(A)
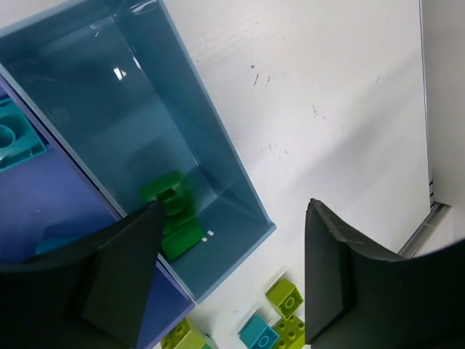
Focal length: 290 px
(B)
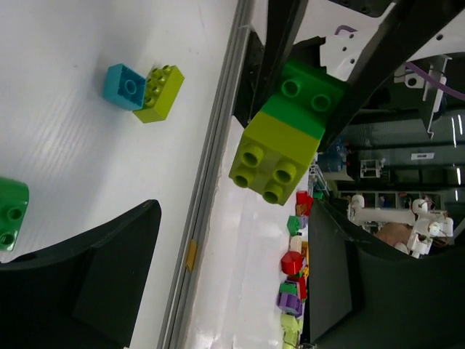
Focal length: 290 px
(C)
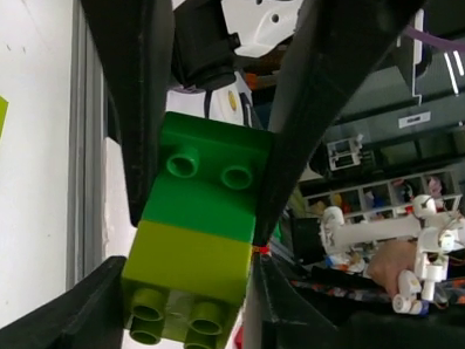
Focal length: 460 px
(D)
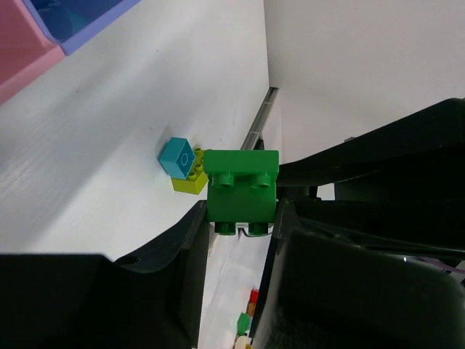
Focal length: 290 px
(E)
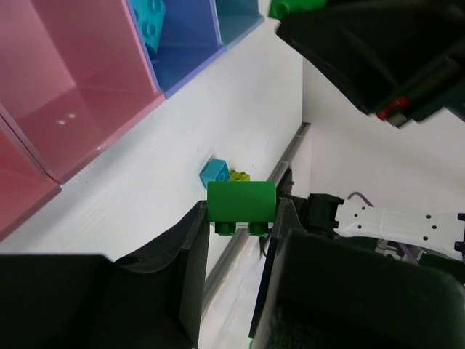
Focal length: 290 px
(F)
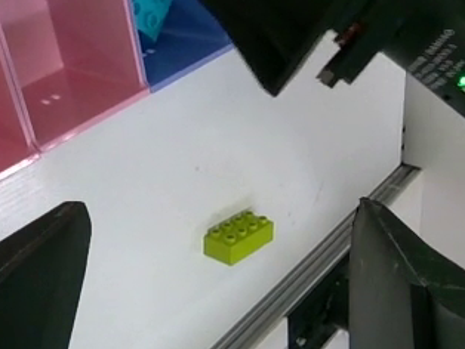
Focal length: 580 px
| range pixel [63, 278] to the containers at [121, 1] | 8 inches |
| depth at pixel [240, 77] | 20 inches |
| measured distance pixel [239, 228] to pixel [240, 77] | 5 inches |
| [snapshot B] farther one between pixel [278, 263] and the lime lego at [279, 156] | Pixel [278, 263] |
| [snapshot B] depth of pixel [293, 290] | 26 inches |
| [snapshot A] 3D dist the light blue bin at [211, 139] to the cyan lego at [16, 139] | 4 inches |
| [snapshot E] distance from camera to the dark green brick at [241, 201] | 5 inches |
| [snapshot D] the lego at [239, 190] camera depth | 5 inches |
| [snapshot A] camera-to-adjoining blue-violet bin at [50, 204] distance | 7 inches |
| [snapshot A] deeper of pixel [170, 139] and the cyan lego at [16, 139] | Pixel [170, 139] |
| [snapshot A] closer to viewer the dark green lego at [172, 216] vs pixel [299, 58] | The dark green lego at [172, 216] |
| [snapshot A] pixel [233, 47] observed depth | 9 inches |
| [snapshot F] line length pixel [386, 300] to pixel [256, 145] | 18 inches |
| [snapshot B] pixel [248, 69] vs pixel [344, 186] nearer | Pixel [248, 69] |
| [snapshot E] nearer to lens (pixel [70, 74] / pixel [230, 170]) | Pixel [70, 74] |
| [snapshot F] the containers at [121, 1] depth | 12 inches |
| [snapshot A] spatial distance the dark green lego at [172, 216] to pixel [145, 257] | 3 inches |
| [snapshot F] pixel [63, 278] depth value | 5 inches |
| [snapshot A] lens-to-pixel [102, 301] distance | 3 inches |
